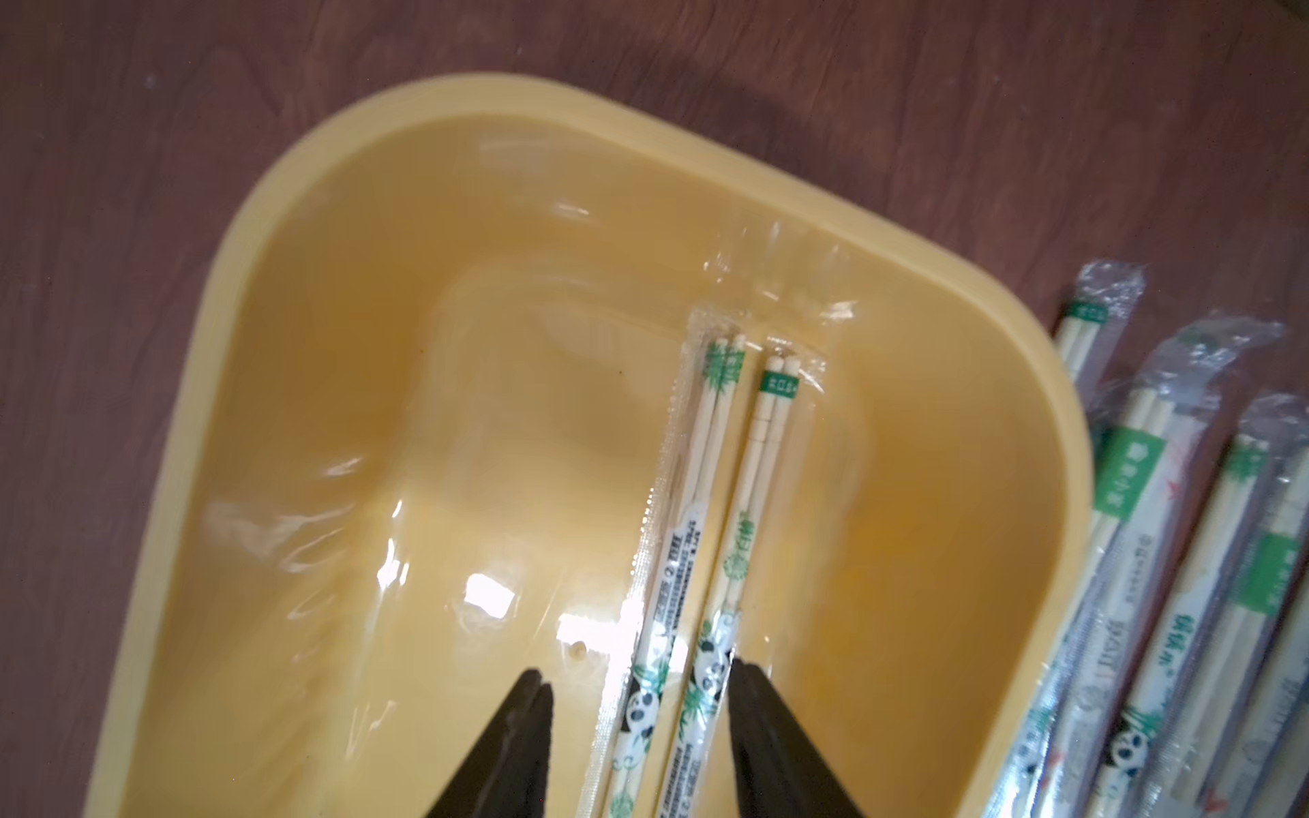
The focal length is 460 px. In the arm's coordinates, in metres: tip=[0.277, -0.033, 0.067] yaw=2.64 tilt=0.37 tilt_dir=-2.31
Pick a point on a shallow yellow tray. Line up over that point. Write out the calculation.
Shallow yellow tray: at (502, 350)
Going straight down, the gripper lands at: (632, 564)
Gap right in the picture ≈ -0.038 m
Gap up in the picture ≈ 0.063 m
Picture right, in the arm's axes = (cos(yaw), sin(yaw)) = (cos(2.64), sin(2.64)) = (-0.877, 0.481)
Picture up, in the arm's axes = (-sin(yaw), cos(yaw)) = (-0.481, -0.877)
Move = gap right × picture right + gap up × picture up = -0.038 × (-0.877, 0.481) + 0.063 × (-0.481, -0.877) = (0.003, -0.074) m
Target = tip + move = (0.277, -0.033) + (0.003, -0.074) = (0.280, -0.107) m
Distance to move = √(0.003² + (-0.074)²) = 0.074 m
Lined up before moving (within 0.02 m)? 0.074 ≥ 0.02, so no
